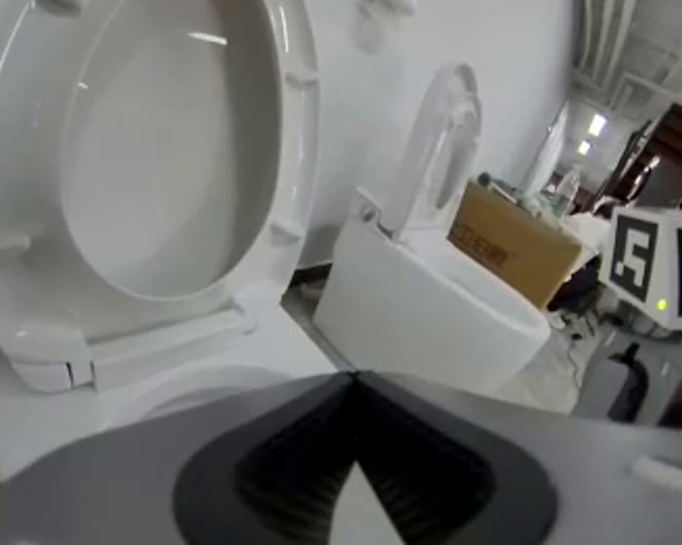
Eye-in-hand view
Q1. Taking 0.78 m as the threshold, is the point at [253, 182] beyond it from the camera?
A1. no

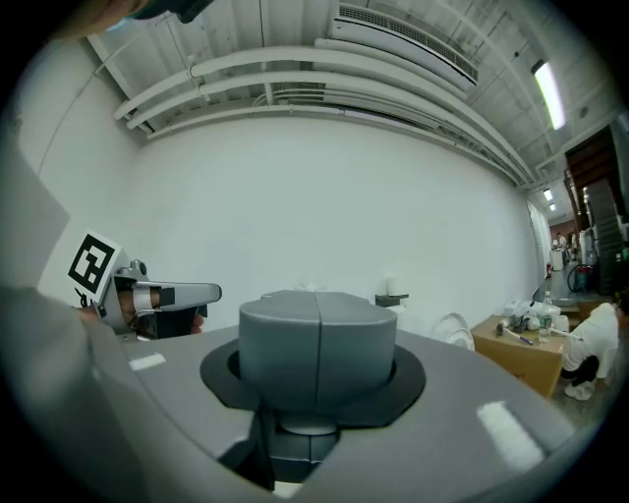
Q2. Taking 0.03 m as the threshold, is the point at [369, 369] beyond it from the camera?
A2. yes

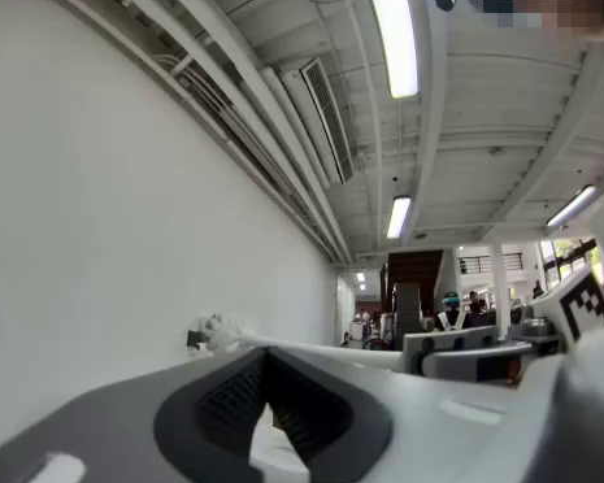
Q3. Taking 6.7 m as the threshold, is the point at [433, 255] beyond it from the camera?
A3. no

